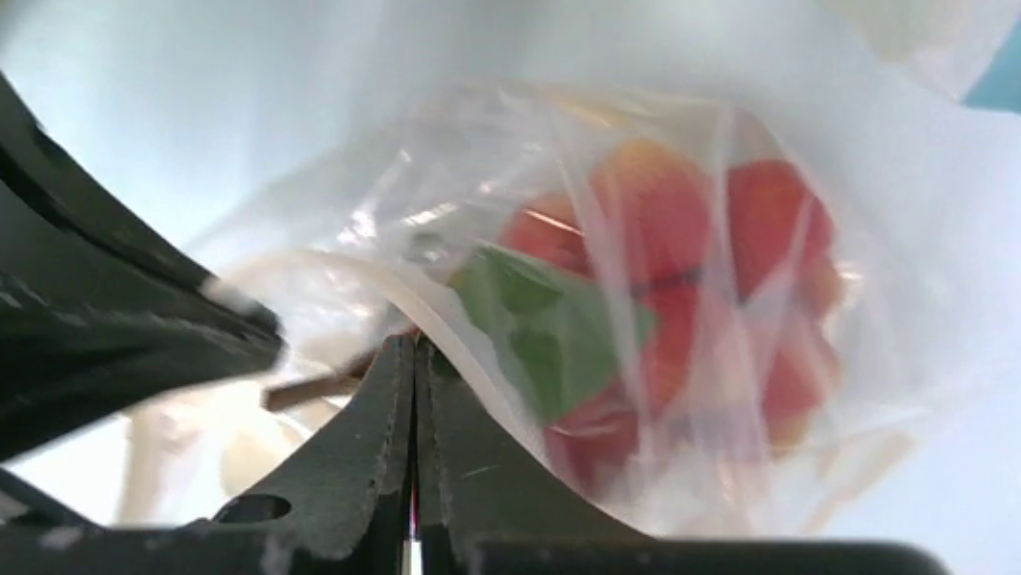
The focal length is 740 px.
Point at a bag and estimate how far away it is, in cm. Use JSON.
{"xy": [720, 329], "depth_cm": 23.8}
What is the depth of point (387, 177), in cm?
30.4
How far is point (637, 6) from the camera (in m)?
0.26
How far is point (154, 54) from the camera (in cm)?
34.6
